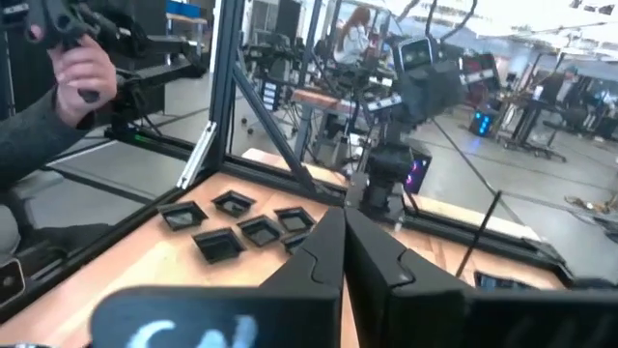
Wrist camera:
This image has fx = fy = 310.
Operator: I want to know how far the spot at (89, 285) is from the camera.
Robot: Approximately 355 millimetres.
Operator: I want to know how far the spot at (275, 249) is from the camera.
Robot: Approximately 483 millimetres.
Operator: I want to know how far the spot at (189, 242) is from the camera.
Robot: Approximately 458 millimetres.
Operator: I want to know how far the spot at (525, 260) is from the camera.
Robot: Approximately 605 millimetres.
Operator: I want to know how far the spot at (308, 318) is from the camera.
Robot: Approximately 35 millimetres.
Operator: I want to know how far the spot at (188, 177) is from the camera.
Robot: Approximately 590 millimetres.
